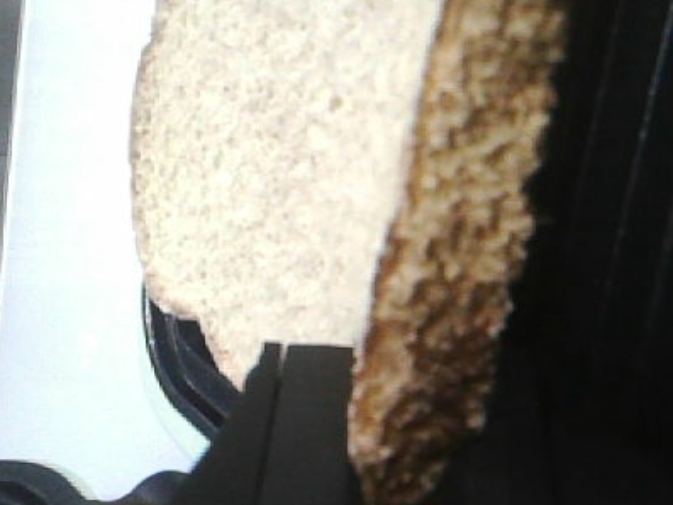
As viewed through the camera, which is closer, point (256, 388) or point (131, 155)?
point (256, 388)

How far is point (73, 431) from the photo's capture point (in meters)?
0.42

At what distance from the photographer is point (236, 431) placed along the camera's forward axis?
0.311 feet

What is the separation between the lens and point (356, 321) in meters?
0.13

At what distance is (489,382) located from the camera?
0.09m

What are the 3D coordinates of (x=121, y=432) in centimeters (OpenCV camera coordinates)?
(-9.3, 7.8, 37.6)

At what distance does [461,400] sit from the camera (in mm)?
87

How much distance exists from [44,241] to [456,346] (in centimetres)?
40.6

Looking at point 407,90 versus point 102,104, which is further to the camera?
point 102,104

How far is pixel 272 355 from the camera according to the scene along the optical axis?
0.11m

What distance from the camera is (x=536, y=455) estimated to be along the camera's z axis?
91 millimetres

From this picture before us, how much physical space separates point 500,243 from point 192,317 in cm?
10.7

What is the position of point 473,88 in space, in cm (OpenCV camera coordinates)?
(1.3, -1.5, 7.5)

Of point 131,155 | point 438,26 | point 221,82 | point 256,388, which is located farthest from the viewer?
point 131,155

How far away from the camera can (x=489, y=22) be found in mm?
73

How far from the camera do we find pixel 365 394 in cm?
8.6

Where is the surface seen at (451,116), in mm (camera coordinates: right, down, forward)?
(11, -13, 76)

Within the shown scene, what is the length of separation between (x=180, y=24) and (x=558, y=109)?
0.312 ft

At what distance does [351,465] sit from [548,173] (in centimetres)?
5.4

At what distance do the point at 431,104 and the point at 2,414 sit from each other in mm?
485

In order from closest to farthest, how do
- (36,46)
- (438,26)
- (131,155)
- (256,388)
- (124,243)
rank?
(438,26)
(256,388)
(131,155)
(124,243)
(36,46)

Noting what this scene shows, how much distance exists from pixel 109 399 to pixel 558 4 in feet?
1.14

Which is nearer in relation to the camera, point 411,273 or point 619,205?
point 411,273
